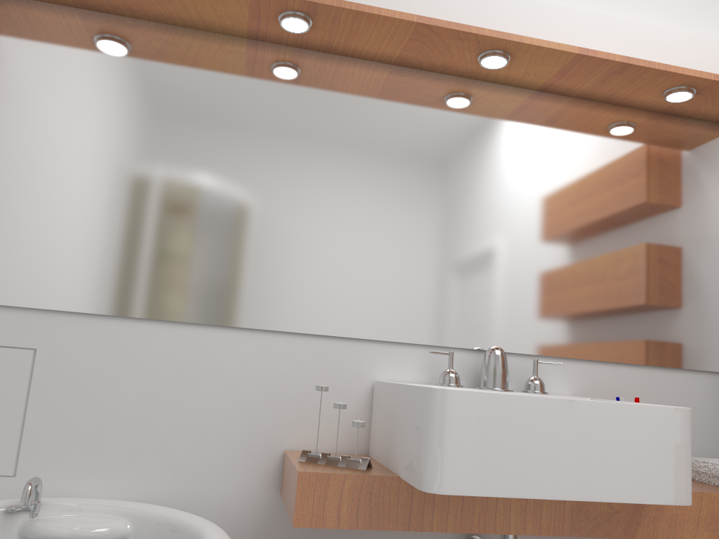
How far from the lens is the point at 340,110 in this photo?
6.39ft

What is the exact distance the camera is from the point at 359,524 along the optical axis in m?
1.44

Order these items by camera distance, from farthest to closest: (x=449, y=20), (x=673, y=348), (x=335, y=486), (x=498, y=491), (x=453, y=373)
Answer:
(x=673, y=348) → (x=449, y=20) → (x=453, y=373) → (x=335, y=486) → (x=498, y=491)

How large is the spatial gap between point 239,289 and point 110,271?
14.0 inches

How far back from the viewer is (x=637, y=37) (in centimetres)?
206

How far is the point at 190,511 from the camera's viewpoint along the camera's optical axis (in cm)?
170

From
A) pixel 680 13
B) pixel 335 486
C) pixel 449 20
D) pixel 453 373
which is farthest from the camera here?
pixel 680 13

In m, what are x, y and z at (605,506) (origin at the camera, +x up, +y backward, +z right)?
(-0.60, -1.56, 0.62)

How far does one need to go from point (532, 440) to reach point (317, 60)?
1.30 m

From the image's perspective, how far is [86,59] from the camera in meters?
1.81

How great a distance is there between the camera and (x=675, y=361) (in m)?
2.06

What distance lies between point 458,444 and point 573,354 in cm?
83

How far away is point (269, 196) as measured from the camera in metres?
1.86

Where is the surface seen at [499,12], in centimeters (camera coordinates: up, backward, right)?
(81, -197, 44)

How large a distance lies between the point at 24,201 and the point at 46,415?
59 centimetres

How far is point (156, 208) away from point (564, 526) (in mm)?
1379

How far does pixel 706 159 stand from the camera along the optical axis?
2.20m

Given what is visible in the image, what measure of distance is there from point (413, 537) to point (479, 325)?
2.14 ft

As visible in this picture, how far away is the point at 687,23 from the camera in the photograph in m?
2.28

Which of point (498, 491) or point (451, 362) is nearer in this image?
point (498, 491)

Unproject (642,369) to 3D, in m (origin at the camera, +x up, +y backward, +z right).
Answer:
(-0.33, -2.04, 0.93)

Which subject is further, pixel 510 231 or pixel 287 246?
pixel 510 231

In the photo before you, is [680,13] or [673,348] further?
[680,13]
